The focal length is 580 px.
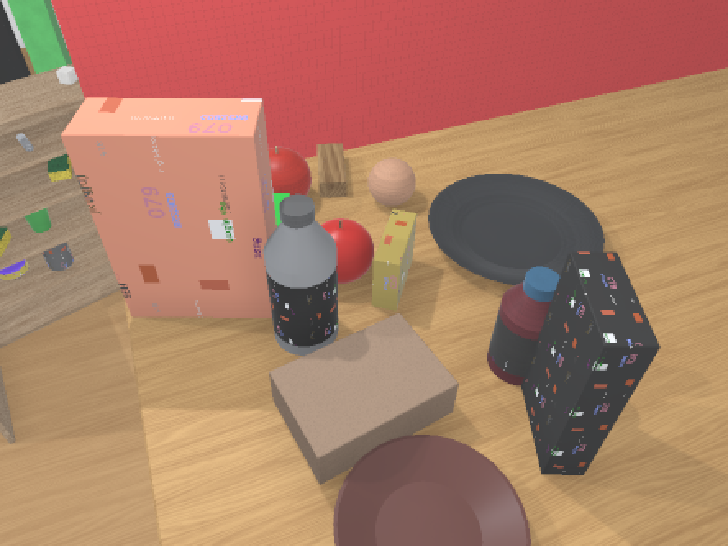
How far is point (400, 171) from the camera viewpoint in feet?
2.362

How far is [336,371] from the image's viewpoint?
521mm

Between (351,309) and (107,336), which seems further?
(107,336)

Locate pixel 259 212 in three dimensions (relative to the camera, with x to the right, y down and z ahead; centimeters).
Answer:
(-9.3, -5.5, 51.9)

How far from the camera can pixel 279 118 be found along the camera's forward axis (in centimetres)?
104.5

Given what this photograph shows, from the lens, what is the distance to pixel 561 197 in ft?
2.467

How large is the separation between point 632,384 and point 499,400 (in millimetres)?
164

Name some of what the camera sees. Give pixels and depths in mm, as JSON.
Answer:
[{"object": "box", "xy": [394, 259], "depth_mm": 588}, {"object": "plate", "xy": [432, 535], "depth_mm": 467}]

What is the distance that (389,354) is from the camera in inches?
21.06

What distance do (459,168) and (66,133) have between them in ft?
1.718

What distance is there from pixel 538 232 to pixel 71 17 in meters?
0.708

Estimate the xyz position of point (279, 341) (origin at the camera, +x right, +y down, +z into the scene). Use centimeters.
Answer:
(-8.6, 6.9, 59.4)

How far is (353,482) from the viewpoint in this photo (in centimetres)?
47.9

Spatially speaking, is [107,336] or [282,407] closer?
[282,407]

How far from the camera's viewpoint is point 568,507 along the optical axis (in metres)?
0.490

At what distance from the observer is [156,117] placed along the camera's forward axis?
0.481 m

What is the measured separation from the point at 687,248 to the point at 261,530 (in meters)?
0.582

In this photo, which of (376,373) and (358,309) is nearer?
(376,373)
